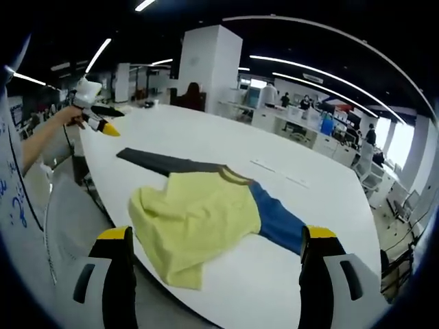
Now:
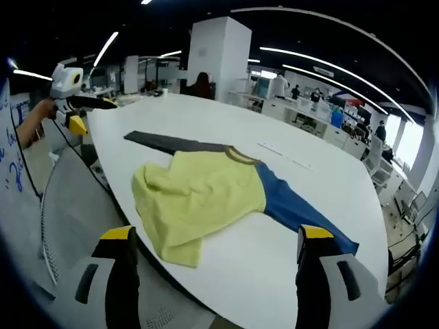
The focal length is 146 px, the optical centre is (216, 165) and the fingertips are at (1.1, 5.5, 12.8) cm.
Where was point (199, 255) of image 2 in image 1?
[202, 279]
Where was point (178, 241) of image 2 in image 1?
[181, 267]
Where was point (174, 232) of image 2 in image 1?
[176, 258]
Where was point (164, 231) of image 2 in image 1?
[166, 258]
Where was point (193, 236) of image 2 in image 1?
[194, 262]
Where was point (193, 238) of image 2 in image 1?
[194, 263]
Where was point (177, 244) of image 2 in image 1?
[179, 269]
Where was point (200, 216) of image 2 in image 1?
[199, 242]
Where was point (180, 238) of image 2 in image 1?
[182, 264]
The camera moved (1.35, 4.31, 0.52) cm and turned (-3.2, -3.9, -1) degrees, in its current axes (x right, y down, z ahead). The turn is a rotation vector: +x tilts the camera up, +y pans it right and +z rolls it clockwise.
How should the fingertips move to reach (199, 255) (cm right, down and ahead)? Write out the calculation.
Same point in image 1: (202, 279)
Lens distortion: too large to triangulate
Depth by eye ≈ 22.1 cm
Right of the camera ≈ -3.1 cm
Down from the camera ≈ 16.2 cm
From the fingertips = (right, down, depth) - fingertips = (-3.1, 16.2, 22.1) - (1.1, 5.5, 12.8) = (-4.2, 10.7, 9.3) cm
Between the fingers? no
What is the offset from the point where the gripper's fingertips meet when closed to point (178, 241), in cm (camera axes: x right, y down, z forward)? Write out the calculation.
Same point in image 1: (181, 267)
Lens distortion: too large to triangulate
Depth by eye ≈ 22.7 cm
Right of the camera ≈ -6.8 cm
Down from the camera ≈ 13.6 cm
From the fingertips = (right, down, depth) - fingertips = (-6.8, 13.6, 22.7) - (1.1, 5.5, 12.8) = (-7.9, 8.1, 9.9) cm
Between the fingers? no
